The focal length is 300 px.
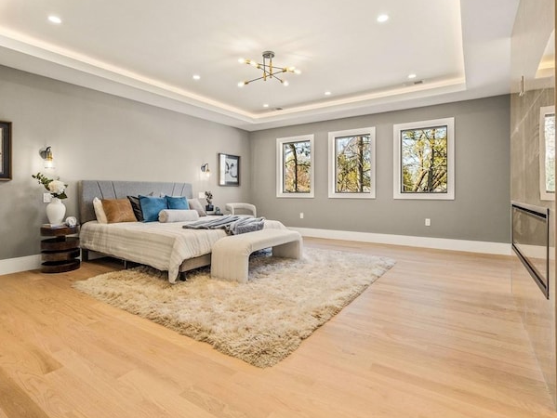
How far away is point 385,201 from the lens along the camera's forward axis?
230 inches

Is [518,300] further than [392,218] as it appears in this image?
No

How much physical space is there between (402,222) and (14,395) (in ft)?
18.3

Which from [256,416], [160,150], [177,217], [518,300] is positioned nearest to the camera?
[256,416]

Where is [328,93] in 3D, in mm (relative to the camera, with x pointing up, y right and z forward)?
(2088, 907, 5320)

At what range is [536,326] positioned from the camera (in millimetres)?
1852

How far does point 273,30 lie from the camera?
10.6 feet

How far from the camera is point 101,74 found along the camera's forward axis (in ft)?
13.4

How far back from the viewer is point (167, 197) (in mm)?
4934

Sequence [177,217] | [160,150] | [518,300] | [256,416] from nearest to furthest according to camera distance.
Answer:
[256,416] < [518,300] < [177,217] < [160,150]

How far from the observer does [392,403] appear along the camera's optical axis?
146 centimetres

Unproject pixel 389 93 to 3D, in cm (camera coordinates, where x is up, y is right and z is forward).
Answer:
(203, 194, 515)

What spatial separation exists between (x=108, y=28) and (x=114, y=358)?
3.27 m

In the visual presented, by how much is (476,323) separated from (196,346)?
6.96 ft

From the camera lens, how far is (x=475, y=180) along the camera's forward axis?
4.96 m

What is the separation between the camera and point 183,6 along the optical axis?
2827mm

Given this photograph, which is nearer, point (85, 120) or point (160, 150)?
point (85, 120)

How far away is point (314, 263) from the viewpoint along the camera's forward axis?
161 inches

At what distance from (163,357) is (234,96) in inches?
184

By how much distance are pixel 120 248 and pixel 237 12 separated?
3035 mm

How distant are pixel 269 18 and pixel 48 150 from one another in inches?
133

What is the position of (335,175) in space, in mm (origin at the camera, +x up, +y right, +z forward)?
(747, 1249, 6512)

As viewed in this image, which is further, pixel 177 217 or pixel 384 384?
pixel 177 217
